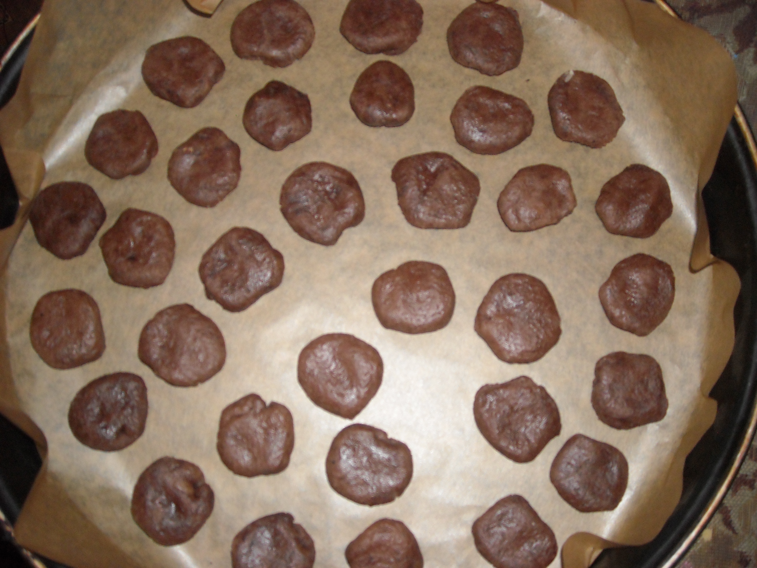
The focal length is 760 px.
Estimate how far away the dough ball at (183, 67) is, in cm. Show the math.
Endpoints: (141, 70), (224, 70)
Physical span ≈ 4.2 cm
Span in pixels = 224 - 141 = 83 px
Depth = focal length × physical span / span in pixels = 760 × 4.2 / 83 = 38.5 cm
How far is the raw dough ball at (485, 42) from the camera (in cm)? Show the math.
Endpoints: (446, 38), (523, 38)
Physical span ≈ 3.8 cm
Span in pixels = 523 - 446 = 77 px
Depth = focal length × physical span / span in pixels = 760 × 3.8 / 77 = 37.5 cm
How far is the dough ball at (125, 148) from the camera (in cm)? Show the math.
Endpoints: (84, 147), (158, 147)
Physical span ≈ 3.6 cm
Span in pixels = 158 - 84 = 74 px
Depth = focal length × physical span / span in pixels = 760 × 3.6 / 74 = 37.0 cm
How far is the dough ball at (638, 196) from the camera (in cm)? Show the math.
Endpoints: (595, 204), (672, 204)
Physical span ≈ 3.7 cm
Span in pixels = 672 - 595 = 77 px
Depth = focal length × physical span / span in pixels = 760 × 3.7 / 77 = 36.5 cm
